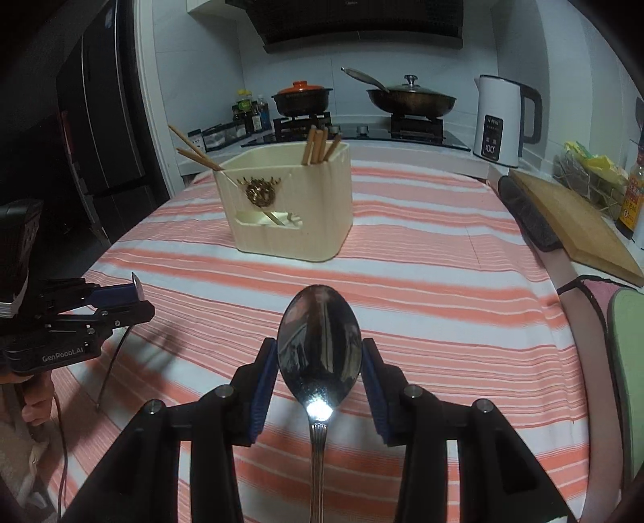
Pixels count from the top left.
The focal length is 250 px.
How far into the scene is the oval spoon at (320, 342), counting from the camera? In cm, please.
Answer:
That's 10.1 centimetres.
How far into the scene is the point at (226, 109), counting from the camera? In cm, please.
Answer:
That's 92.7 centimetres.
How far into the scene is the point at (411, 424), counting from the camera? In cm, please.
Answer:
That's 6.2 centimetres.
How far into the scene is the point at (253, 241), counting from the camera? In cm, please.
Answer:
That's 32.9 centimetres.
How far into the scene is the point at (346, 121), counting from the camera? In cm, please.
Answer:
That's 101.4 centimetres.
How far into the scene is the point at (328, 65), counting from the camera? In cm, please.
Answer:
That's 84.6 centimetres.
